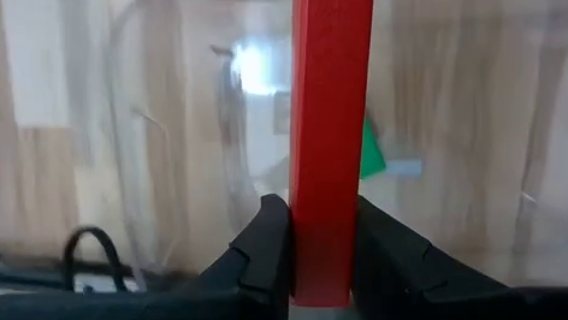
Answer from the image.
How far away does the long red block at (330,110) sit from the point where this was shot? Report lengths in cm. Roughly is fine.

9 centimeters

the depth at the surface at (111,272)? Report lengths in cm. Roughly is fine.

29 centimeters

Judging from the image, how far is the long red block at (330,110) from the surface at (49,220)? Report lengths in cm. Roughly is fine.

29 centimeters

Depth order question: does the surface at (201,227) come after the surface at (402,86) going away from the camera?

yes

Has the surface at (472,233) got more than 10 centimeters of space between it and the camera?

yes

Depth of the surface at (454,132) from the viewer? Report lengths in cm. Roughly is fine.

25 centimeters

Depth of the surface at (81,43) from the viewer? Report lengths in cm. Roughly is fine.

26 centimeters

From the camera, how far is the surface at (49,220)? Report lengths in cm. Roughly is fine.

30 centimeters

